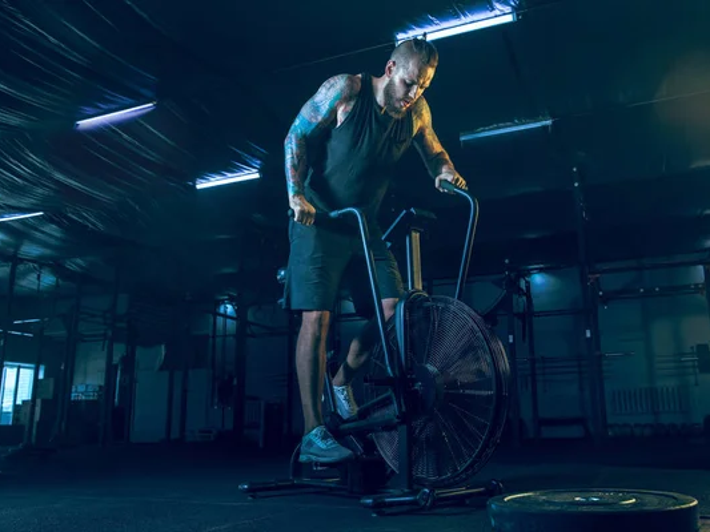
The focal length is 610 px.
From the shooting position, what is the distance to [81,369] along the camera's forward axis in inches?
513

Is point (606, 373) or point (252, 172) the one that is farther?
point (606, 373)

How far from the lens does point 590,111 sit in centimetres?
534

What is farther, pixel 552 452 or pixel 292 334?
pixel 292 334

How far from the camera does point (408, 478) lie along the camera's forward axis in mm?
1848

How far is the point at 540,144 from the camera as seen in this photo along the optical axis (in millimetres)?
5952

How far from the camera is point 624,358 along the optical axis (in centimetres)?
808

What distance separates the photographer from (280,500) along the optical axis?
213cm

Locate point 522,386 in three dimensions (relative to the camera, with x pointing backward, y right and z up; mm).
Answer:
(-8293, 2292, -1646)

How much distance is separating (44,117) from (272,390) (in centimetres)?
658

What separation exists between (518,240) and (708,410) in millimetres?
3182

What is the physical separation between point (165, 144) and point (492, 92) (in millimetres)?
2922

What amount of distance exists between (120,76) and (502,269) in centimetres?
522

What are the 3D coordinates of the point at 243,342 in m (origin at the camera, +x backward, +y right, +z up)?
(-8.58, -1.56, -1.07)

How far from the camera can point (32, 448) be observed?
20.4 ft

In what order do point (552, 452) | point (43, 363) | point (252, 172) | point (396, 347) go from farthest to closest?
point (43, 363), point (252, 172), point (552, 452), point (396, 347)

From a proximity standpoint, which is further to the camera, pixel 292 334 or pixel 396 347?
pixel 292 334

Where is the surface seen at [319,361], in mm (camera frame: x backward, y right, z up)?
(-2242, -131, -349)

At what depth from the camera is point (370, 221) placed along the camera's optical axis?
2.28 m

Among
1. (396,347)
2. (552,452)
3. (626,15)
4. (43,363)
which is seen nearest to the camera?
(396,347)

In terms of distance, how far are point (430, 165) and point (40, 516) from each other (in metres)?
1.82

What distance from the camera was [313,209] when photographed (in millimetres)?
2125

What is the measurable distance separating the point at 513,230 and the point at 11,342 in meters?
11.1
